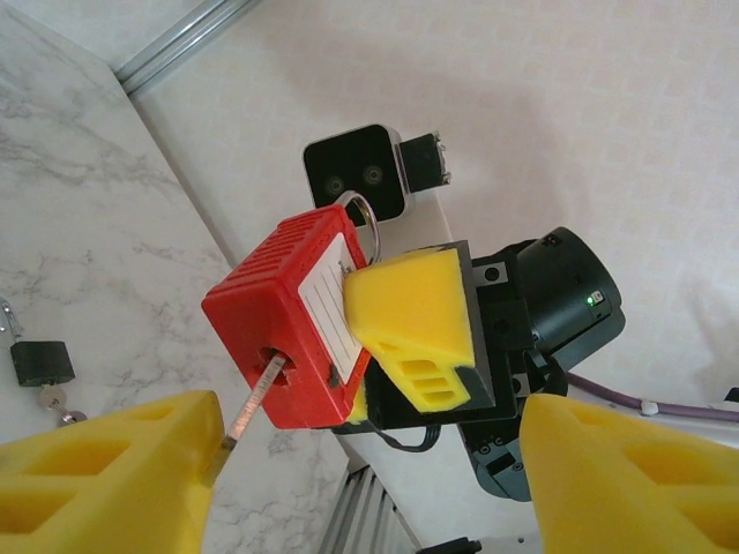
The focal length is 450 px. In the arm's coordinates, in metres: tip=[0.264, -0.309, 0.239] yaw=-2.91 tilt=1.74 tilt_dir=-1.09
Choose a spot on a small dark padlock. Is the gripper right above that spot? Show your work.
Small dark padlock: pixel (40, 364)
Going straight down, the gripper lands at: (345, 432)
Gap right in the image ~ -0.067 m
Gap up in the image ~ 0.180 m
Image right, in the arm's axes = (cos(yaw), sin(yaw)) = (cos(-2.91), sin(-2.91)) = (-0.973, -0.230)
Image up, in the arm's axes = (-sin(yaw), cos(yaw)) = (0.230, -0.973)
Move = gap right * image right + gap up * image up = -0.067 * (-0.973, -0.230) + 0.180 * (0.230, -0.973) = (0.107, -0.160) m
Goal = tip + move = (0.264, -0.309) + (0.107, -0.160) = (0.371, -0.469) m
Distance to move = sqrt(0.107**2 + (-0.160)**2) = 0.192 m
Lined up (within 0.02 m)? 0.192 >= 0.02, so no
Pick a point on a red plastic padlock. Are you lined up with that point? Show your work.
Red plastic padlock: pixel (290, 335)
Going straight down, the gripper lands at: (345, 432)
Gap right in the image ~ -0.024 m
Gap up in the image ~ -0.001 m
Image right, in the arm's axes = (cos(yaw), sin(yaw)) = (cos(-2.91), sin(-2.91)) = (-0.973, -0.230)
Image up, in the arm's axes = (-sin(yaw), cos(yaw)) = (0.230, -0.973)
Move = gap right * image right + gap up * image up = -0.024 * (-0.973, -0.230) + (-0.001) * (0.230, -0.973) = (0.023, 0.006) m
Goal = tip + move = (0.264, -0.309) + (0.023, 0.006) = (0.287, -0.303) m
Distance to move = sqrt(0.023**2 + 0.006**2) = 0.024 m
Lined up (within 0.02 m)? 0.024 >= 0.02, so no
